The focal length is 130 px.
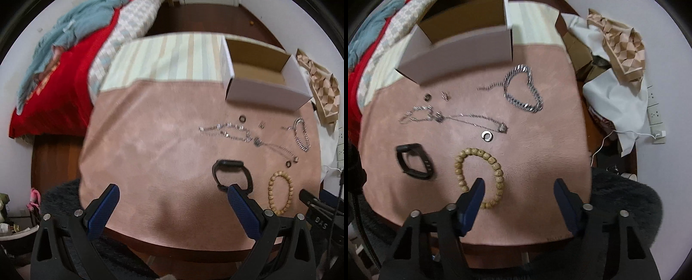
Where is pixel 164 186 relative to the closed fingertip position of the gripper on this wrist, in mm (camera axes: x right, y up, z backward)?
(-15, -35, -91)

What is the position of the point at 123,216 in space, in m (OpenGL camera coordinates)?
(-0.097, -0.138, -0.220)

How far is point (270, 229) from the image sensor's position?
0.047 meters

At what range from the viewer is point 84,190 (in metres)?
0.243

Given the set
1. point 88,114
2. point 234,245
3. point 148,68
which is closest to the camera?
point 234,245

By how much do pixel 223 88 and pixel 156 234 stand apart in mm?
311

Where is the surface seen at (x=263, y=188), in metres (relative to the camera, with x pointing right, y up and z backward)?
(0.164, -0.076, -0.188)

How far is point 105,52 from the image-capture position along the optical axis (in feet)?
0.959

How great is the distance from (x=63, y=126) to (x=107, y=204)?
610 mm

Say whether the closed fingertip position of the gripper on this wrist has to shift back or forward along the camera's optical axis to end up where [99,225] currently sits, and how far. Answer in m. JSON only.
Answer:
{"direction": "back", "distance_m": 0.062}

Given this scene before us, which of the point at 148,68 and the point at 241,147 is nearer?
the point at 241,147

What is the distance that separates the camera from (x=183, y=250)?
0.623 ft

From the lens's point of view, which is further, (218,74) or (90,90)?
(90,90)

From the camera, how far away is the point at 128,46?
31.9 cm

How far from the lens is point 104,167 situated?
24.7 cm

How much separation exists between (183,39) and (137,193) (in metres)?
0.406

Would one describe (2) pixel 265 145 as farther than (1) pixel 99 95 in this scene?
No

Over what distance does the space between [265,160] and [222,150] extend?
0.088 m

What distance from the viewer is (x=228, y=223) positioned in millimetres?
188

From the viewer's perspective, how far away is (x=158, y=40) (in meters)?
0.302

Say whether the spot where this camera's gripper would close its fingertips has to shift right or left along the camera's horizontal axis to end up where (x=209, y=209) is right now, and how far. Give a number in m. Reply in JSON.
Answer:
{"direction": "right", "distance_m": 0.062}

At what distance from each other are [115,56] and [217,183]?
1.440ft

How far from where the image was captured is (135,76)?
11.10 inches

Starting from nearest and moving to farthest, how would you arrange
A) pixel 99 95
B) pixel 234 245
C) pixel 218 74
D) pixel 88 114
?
pixel 234 245 < pixel 218 74 < pixel 99 95 < pixel 88 114

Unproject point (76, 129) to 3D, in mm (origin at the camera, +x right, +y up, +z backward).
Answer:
(-435, 72, -479)

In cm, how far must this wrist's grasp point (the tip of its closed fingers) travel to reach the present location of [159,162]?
10.3

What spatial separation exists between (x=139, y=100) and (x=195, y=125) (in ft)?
0.417
